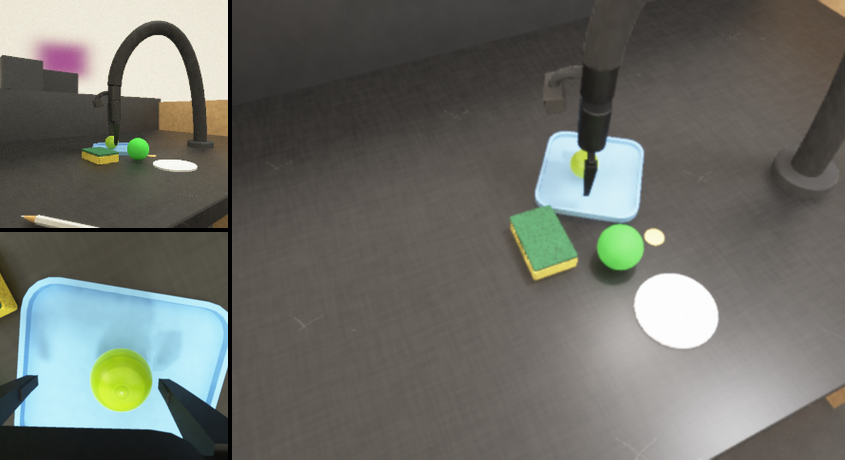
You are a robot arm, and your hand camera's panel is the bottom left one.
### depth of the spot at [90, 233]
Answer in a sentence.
The estimated depth of the spot at [90, 233] from the camera is 12.4cm.

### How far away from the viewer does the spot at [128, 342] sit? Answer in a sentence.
The z-distance from the camera to the spot at [128, 342] is 13.5cm.

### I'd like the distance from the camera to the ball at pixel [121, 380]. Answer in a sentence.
The depth of the ball at pixel [121, 380] is 9.7cm.

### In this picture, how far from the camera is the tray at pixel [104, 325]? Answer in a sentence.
The camera is separated from the tray at pixel [104, 325] by 13.3cm.

